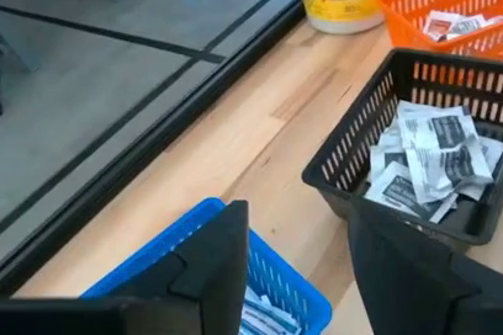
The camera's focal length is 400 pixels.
From the camera's view, which side of the thin white packet at <391, 191> should I push, right or left, to slide it toward the narrow white packet at <492, 147>?
=> left
Which answer, right or left, is the true side of the gripper where the narrow white packet at <492, 147> sits in the camera view?
=> right
Which direction, left or right, would a camera pan that heads toward the thin white packet at <391, 191>?
=> right
After flipping this image so left swaps with right, is the black plastic lattice basket at <443, 80> on the right or left?
=> left
